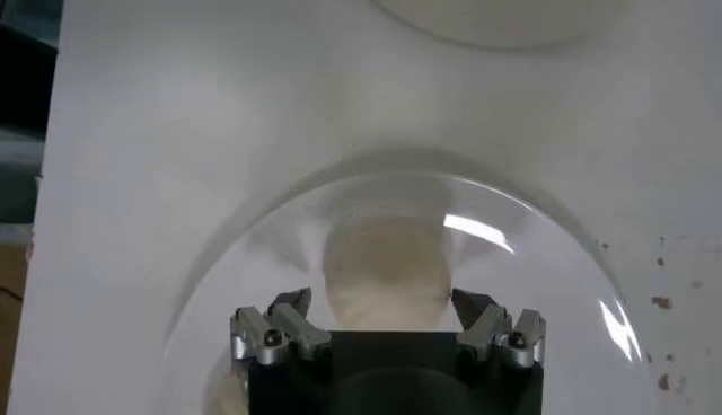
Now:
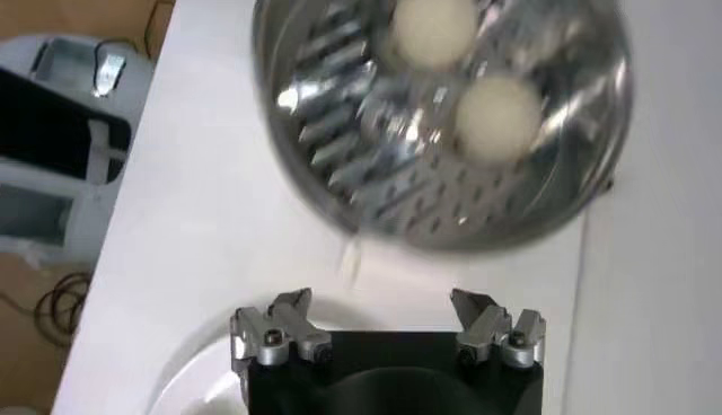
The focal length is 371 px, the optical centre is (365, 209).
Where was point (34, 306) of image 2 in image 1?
hidden
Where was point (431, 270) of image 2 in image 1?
[584, 83]
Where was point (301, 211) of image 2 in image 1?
[356, 17]
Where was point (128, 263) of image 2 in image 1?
[90, 137]
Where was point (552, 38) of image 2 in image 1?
out of view
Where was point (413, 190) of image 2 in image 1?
out of view
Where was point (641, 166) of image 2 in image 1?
out of view
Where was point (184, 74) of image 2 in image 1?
out of view
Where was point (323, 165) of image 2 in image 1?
out of view
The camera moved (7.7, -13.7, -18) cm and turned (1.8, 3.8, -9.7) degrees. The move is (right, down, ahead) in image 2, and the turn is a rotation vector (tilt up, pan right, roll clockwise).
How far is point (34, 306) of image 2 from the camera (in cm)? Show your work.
In image 1: hidden, so can't triangulate
Estimated depth ≈ 99.3 cm
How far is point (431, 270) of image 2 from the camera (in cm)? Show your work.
In image 1: (584, 83)
Lens distortion: small
With the camera's turn undone = (584, 83) rotated by (-1.8, -3.8, 9.7) degrees = (567, 135)
Disparity in x = 567 - 431 = 136 px
Pixels from centre = 567 - 365 = 202 px
Depth = (focal length * move right - pixels from centre * move ahead) / disparity = (371 * 7.7 - 202 * (-18)) / 136 = (2856.7 - (-3636)) / 136 = 6492.7 / 136 = 47.7 cm
